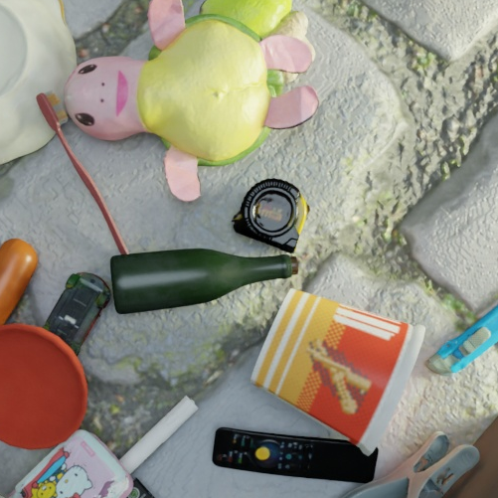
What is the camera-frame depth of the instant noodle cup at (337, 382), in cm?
81.6
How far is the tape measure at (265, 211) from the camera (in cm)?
87.0
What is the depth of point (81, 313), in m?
0.829
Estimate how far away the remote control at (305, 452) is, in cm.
84.7
